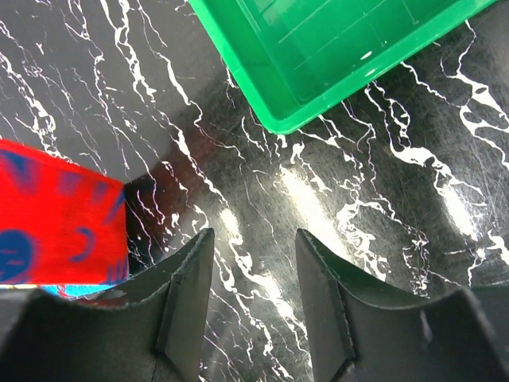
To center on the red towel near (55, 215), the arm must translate left.
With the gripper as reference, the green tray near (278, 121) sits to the right.
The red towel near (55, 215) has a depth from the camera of 31 centimetres.
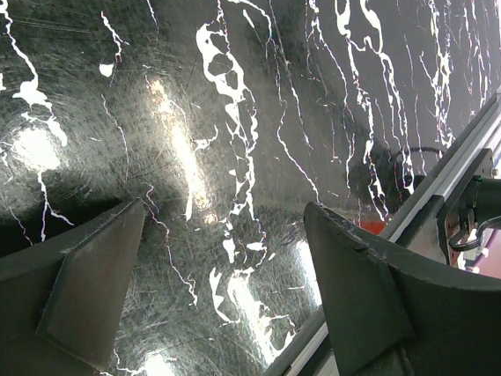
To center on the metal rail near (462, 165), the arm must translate right.
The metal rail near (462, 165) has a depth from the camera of 44 centimetres.
